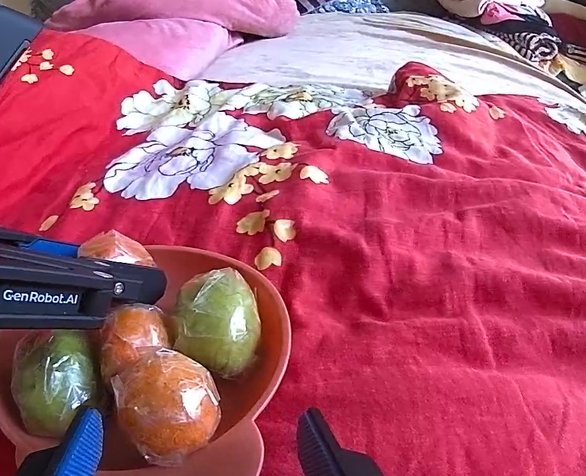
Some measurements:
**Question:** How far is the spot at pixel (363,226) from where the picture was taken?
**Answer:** 24.0 centimeters from the camera.

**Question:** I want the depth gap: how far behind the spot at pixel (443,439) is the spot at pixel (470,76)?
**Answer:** Close to 49.6 centimeters.

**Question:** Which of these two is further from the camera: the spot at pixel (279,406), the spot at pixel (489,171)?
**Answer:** The spot at pixel (489,171) sits farther back.

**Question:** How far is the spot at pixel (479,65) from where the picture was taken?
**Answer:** Roughly 70.4 centimeters.

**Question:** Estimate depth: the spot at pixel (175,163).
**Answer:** 32.5 centimeters.

